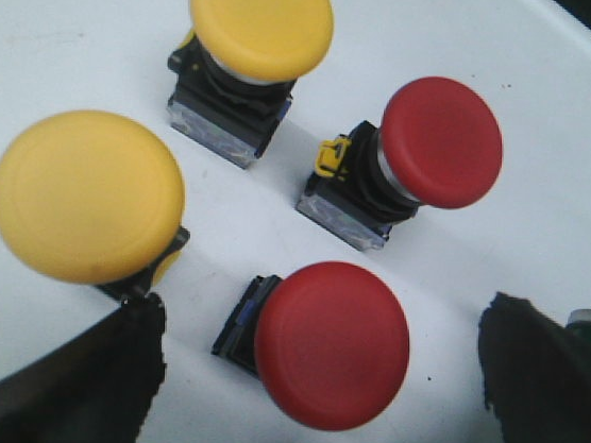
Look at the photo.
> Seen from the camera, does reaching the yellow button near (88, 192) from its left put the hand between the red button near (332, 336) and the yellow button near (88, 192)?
no
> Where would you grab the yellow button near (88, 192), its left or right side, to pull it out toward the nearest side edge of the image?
left
